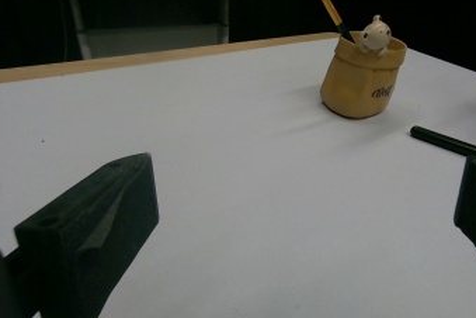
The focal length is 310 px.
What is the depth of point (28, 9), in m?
1.271
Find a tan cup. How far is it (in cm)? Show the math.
Pixel: (361, 76)
Opposite edges: (330, 62), (394, 86)
Apparent size = sqrt((394 - 330)**2 + (86 - 62)**2) = 68 px
Real size ~ 7.5 cm
Distance = focal length * real size / apparent size = 310 * 7.5 / 68 = 34.2 cm
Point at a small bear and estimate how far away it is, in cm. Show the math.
Pixel: (375, 35)
Opposite edges: (363, 30), (389, 39)
Apparent size = sqrt((389 - 363)**2 + (39 - 30)**2) = 28 px
Real size ~ 2.5 cm
Distance = focal length * real size / apparent size = 310 * 2.5 / 28 = 27.7 cm
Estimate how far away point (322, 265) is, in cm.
18.4
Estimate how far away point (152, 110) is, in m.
0.308
